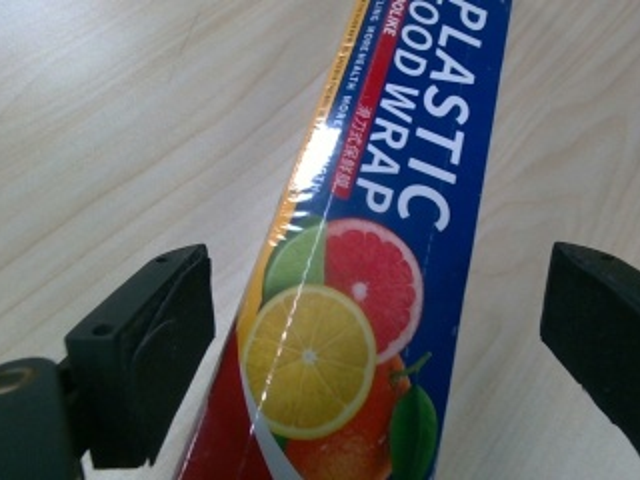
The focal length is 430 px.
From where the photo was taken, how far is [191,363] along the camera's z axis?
0.088 metres

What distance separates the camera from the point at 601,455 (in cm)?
14.1

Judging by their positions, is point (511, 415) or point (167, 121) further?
point (167, 121)

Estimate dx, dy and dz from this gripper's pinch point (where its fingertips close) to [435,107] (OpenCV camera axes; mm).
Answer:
(17, -43, 6)

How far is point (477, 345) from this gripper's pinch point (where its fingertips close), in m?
0.064

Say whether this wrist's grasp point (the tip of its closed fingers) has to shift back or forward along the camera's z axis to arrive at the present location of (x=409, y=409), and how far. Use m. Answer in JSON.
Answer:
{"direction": "back", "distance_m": 0.022}

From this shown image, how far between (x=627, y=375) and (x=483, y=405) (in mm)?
82

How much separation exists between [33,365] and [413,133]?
95mm

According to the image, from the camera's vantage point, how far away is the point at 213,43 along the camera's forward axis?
0.611 feet

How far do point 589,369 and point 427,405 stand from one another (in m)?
0.032

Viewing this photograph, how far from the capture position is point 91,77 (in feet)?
0.566

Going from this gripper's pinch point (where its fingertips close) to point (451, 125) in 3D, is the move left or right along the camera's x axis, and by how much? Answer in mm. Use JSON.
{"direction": "right", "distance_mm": 22}

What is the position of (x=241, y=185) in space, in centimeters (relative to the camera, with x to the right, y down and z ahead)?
(-2.9, -2.1, 16.3)

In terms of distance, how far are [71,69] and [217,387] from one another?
0.494 feet

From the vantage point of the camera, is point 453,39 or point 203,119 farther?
point 203,119

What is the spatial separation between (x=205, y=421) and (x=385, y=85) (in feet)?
0.306

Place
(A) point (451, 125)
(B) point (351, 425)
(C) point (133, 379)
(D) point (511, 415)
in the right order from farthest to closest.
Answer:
(D) point (511, 415) > (A) point (451, 125) > (B) point (351, 425) > (C) point (133, 379)

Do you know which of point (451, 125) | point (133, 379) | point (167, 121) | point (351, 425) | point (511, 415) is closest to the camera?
point (133, 379)

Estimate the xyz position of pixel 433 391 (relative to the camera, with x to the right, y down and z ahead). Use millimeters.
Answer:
(24, 32, 92)

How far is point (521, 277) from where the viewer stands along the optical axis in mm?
162

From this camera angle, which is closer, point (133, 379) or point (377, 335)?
point (133, 379)

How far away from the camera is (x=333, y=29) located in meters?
0.197

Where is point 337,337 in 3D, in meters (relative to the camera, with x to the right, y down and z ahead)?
(0.004, 0.021, 0.093)

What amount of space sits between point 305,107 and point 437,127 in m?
0.078

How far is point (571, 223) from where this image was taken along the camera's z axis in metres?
0.173

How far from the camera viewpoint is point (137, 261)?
148 millimetres

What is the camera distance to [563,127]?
0.628 ft
